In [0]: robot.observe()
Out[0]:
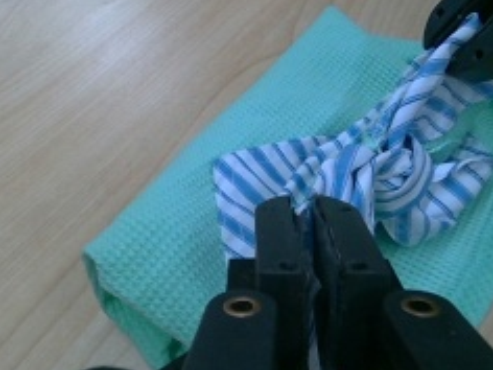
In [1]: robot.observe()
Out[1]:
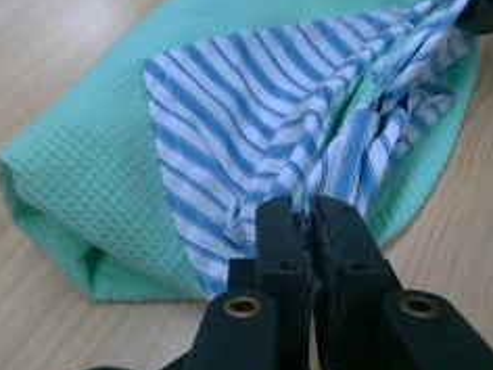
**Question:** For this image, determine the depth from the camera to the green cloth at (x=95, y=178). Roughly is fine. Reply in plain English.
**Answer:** It's about 13 cm away.

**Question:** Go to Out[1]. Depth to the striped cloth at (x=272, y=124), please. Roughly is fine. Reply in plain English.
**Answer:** About 16 cm from the camera.

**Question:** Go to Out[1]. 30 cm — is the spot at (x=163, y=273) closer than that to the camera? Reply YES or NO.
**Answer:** YES

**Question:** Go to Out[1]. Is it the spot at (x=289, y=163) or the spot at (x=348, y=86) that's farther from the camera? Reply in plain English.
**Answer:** The spot at (x=348, y=86) is further.

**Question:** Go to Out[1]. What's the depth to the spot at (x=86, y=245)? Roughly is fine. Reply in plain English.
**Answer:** Roughly 14 cm from the viewpoint.

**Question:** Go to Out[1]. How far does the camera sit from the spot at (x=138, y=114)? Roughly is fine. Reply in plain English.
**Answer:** Roughly 14 cm.

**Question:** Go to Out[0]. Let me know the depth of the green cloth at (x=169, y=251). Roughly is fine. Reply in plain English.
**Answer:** The green cloth at (x=169, y=251) sits about 15 cm away.

